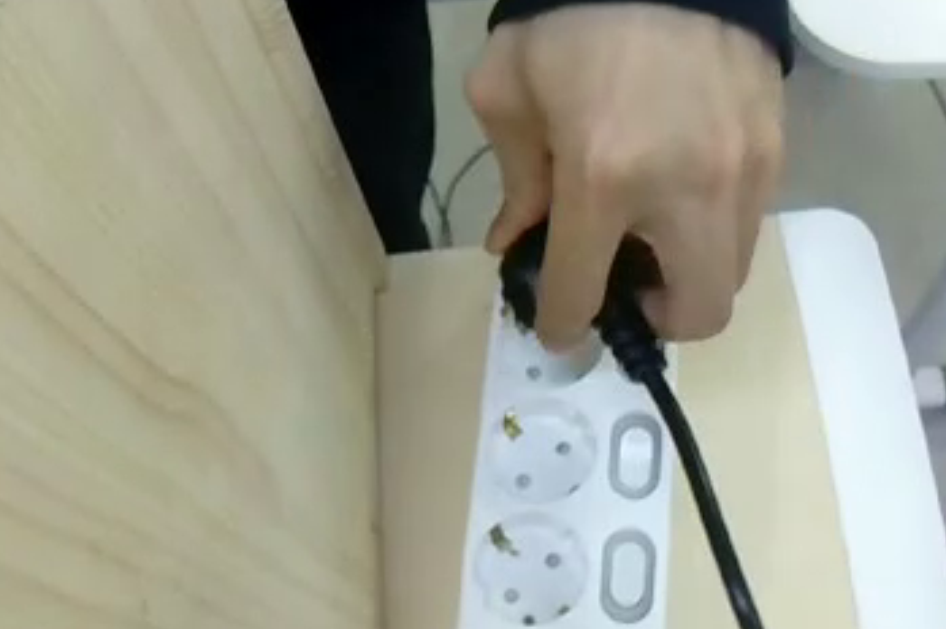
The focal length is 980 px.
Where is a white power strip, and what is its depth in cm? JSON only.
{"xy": [562, 611], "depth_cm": 31.9}
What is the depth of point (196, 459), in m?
0.193
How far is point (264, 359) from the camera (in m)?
0.247
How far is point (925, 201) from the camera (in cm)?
147.8
